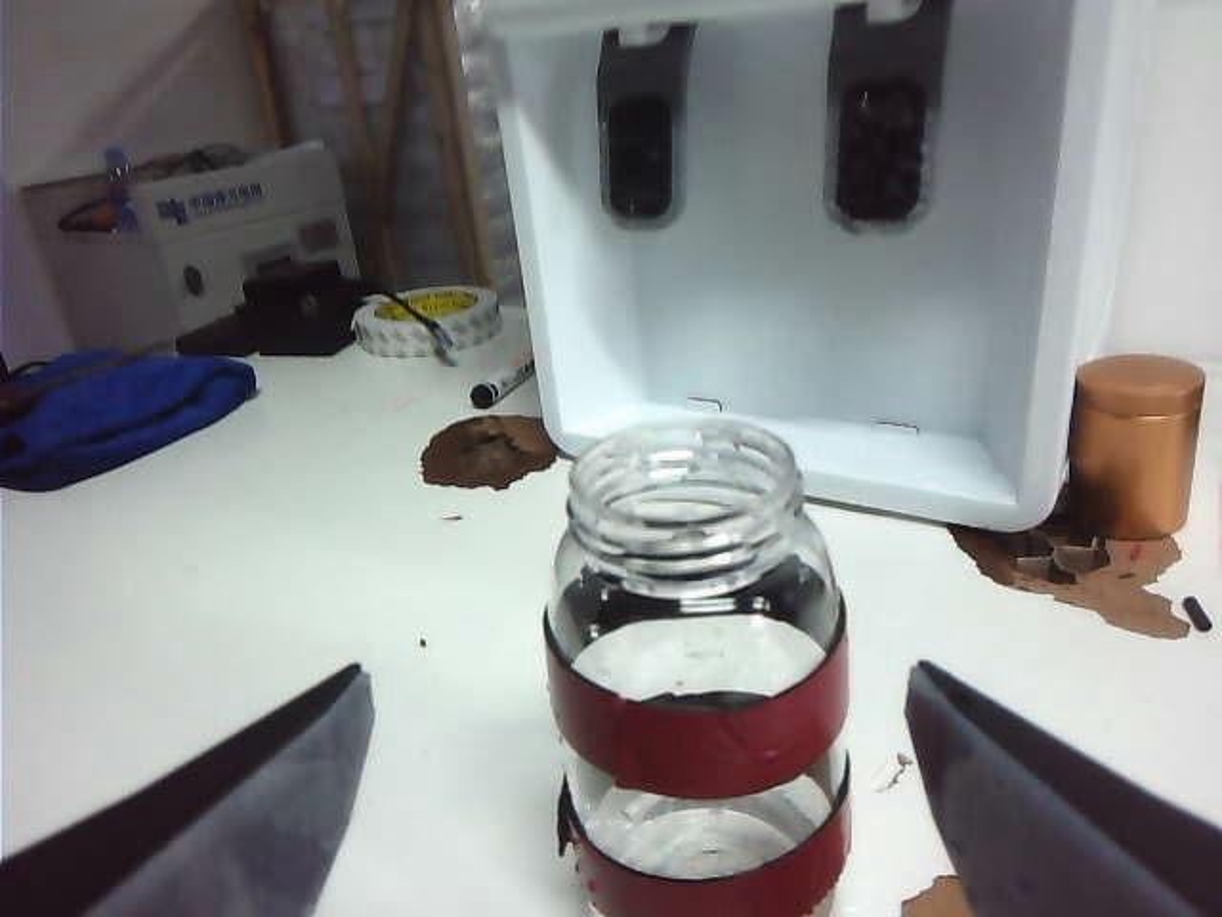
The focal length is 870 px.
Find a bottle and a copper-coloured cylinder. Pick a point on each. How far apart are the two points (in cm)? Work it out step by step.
Bottle: at (697, 652), depth ≈ 15.6 cm
Copper-coloured cylinder: at (1137, 446), depth ≈ 34.8 cm
Gap in the image plane ≈ 19.6 cm
Depth gap = 34.8 − 15.6 = 19.2 cm
Straight-line distance = √(gap in the image plane² + depth gap²) = √(19.6² + 19.2²) = 27.4 cm
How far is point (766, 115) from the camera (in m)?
0.377
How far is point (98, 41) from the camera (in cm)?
183.5
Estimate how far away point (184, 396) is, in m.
0.584
